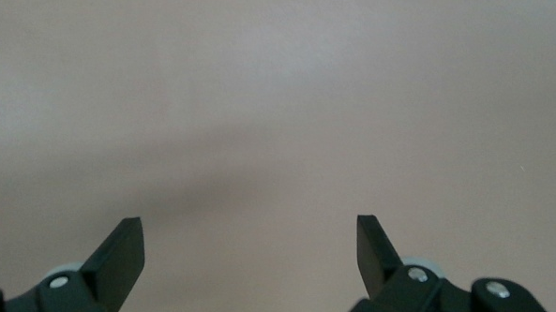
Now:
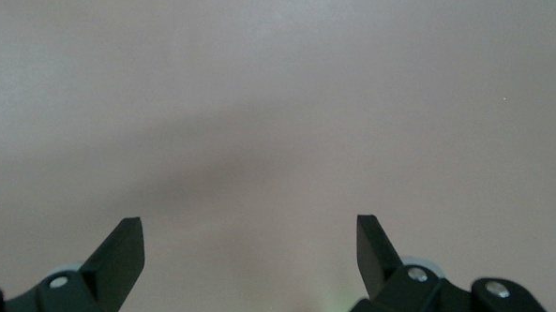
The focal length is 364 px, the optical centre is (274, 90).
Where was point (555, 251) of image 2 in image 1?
out of view
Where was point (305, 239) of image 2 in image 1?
out of view
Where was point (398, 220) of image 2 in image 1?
hidden
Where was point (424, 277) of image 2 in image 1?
on the gripper
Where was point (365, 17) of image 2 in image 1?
[368, 60]
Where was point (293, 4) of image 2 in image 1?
[293, 44]
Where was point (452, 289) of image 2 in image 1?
on the gripper
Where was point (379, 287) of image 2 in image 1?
on the gripper
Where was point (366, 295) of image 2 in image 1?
on the gripper
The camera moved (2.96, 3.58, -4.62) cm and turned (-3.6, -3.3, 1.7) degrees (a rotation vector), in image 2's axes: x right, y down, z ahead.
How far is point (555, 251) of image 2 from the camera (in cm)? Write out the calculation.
Match in image 1: out of view, so can't triangulate
Depth by eye ≈ 68.0 cm
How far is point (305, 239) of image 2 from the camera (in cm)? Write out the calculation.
Match in image 1: out of view, so can't triangulate
Depth by eye ≈ 67.2 cm
